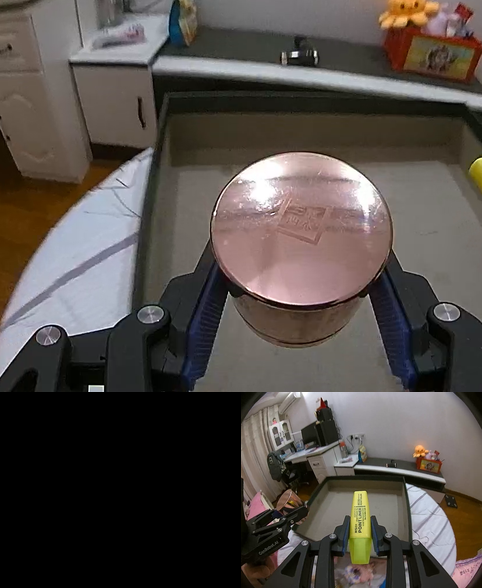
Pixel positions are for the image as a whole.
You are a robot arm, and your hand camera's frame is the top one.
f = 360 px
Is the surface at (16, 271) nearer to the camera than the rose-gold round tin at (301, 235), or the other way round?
rose-gold round tin at (301, 235)
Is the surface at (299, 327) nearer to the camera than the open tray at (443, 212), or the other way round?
surface at (299, 327)
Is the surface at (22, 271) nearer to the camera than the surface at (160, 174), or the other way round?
surface at (160, 174)
